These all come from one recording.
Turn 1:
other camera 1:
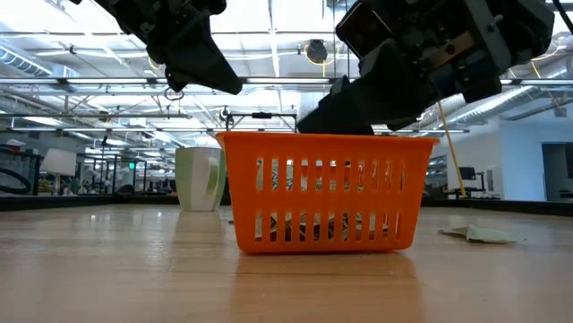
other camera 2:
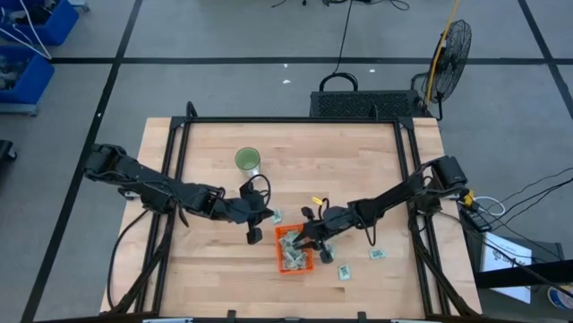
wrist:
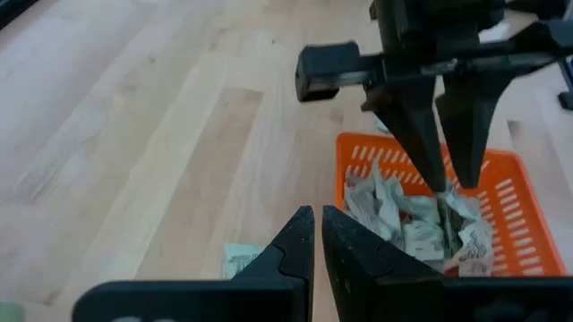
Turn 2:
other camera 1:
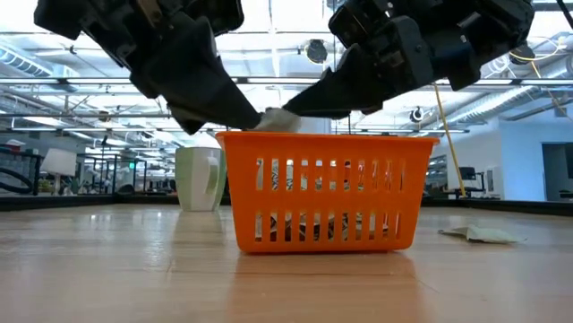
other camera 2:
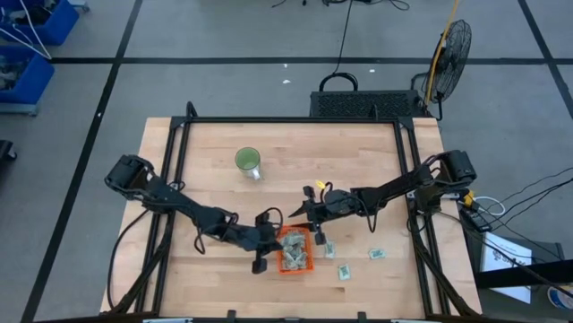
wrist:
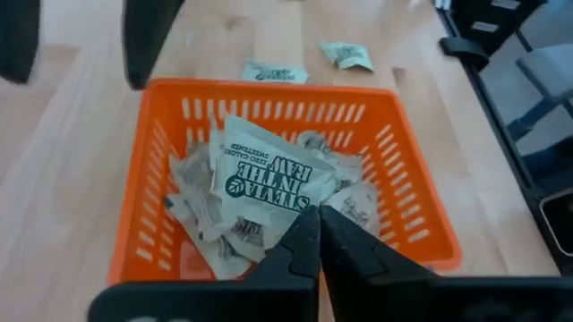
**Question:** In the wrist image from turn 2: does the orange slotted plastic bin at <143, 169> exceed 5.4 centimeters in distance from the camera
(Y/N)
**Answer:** Y

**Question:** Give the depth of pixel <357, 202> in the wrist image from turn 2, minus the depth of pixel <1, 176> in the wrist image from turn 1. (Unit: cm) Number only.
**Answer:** -8.8

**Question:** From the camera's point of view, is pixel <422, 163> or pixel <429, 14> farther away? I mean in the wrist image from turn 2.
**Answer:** pixel <429, 14>

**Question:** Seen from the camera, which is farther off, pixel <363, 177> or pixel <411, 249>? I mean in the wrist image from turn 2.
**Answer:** pixel <363, 177>

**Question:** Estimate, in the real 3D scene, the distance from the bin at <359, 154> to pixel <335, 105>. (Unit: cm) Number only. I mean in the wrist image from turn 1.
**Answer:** 10.1

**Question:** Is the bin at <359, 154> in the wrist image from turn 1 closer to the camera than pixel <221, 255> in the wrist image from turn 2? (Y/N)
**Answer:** N

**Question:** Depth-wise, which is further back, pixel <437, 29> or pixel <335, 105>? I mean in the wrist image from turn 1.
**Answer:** pixel <335, 105>

